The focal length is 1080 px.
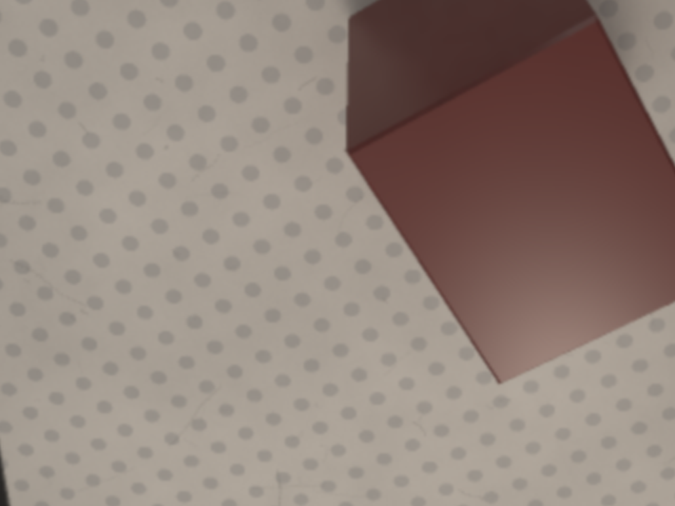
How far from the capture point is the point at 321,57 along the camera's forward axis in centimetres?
27.5

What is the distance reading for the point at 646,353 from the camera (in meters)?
0.318

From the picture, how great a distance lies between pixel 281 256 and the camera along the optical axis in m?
0.304

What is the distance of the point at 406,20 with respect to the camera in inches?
9.43

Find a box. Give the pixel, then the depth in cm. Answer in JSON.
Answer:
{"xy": [519, 154], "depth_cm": 19.5}

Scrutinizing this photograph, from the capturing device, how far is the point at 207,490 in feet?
1.135

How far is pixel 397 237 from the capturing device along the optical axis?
0.300 metres
